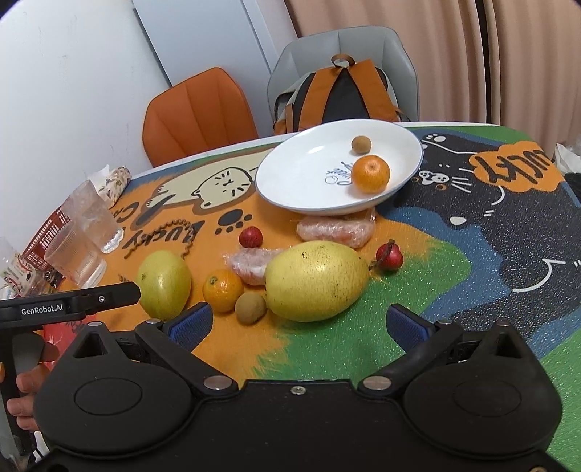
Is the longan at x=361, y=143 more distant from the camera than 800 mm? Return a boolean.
False

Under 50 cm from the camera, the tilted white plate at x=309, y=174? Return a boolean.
True

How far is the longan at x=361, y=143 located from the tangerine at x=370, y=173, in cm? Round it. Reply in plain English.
Measured in 3D, the distance from the longan at x=361, y=143 to the tangerine at x=370, y=173 is 10 cm.

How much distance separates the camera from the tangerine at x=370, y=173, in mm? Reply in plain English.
The tangerine at x=370, y=173 sits 274 mm from the camera.

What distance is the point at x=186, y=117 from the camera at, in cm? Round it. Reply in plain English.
Looking through the camera, the point at x=186, y=117 is about 100 cm away.

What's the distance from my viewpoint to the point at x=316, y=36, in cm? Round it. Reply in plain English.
Seen from the camera, the point at x=316, y=36 lies at a depth of 71 cm.

